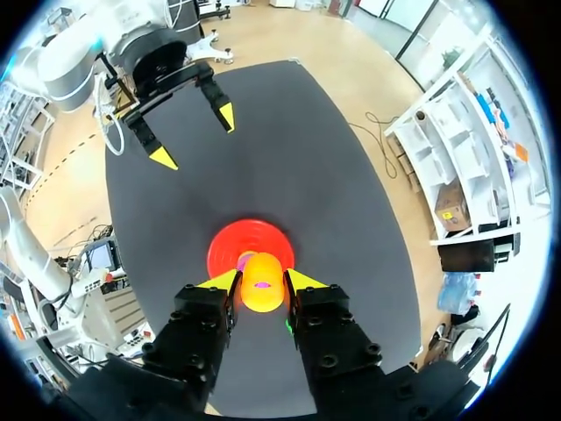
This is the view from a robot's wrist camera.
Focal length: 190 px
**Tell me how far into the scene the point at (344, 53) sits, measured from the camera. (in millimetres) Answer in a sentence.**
From where the picture was taken, the point at (344, 53) is about 1597 millimeters away.

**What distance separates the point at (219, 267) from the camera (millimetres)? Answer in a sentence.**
The camera sees the point at (219, 267) at a depth of 327 millimeters.

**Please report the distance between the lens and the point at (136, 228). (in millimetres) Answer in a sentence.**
From the lens, the point at (136, 228) is about 343 millimeters away.

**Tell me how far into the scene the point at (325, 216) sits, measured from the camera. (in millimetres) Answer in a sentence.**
The range from the camera to the point at (325, 216) is 394 millimeters.

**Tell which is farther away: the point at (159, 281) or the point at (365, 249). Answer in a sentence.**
Of the point at (159, 281) and the point at (365, 249), the camera is farther from the point at (365, 249).

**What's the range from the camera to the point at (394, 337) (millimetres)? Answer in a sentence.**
The camera is separated from the point at (394, 337) by 351 millimeters.

